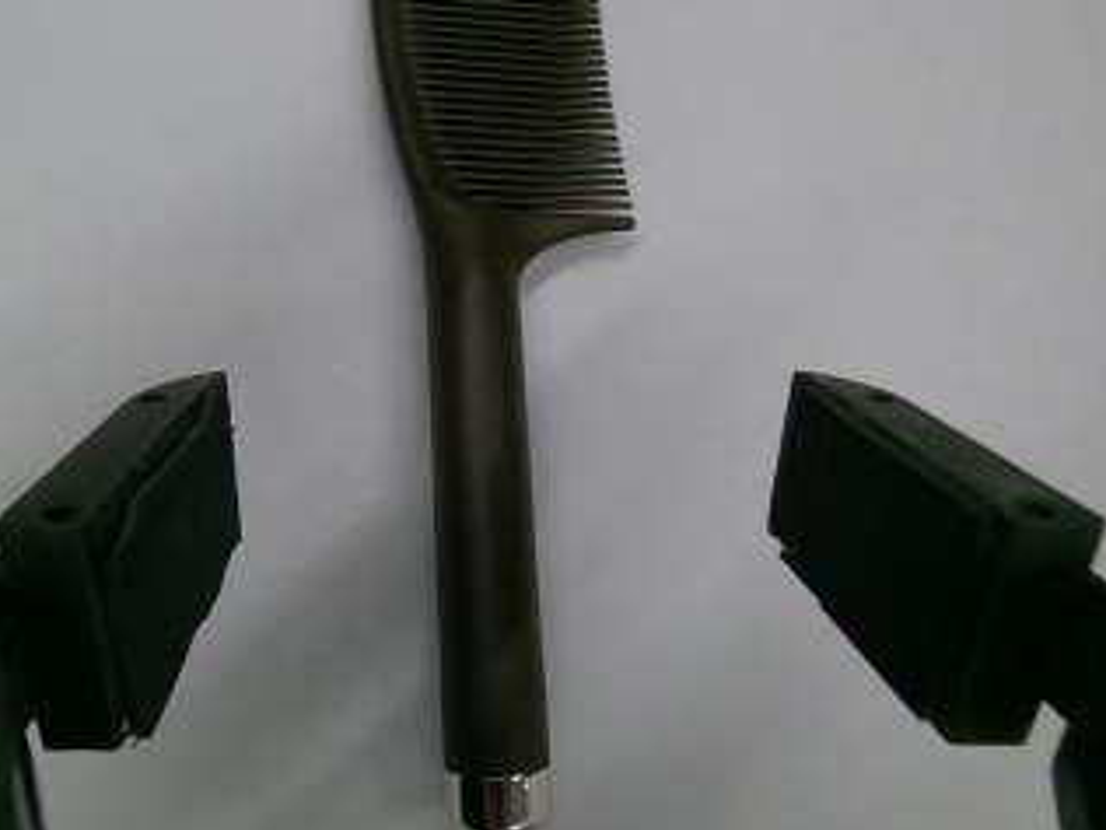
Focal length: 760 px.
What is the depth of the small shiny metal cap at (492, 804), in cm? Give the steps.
True size ≈ 1.7 cm
Opposite edges: (453, 806), (548, 802)
Size in pixels = √((548 − 453)² + (806 − 802)²) = 95 px
Distance = focal length × true size ÷ size in pixels = 760 × 1.7 ÷ 95 = 13.6 cm
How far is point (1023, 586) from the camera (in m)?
0.07
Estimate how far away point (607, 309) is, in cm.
16.2
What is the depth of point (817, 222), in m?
0.17
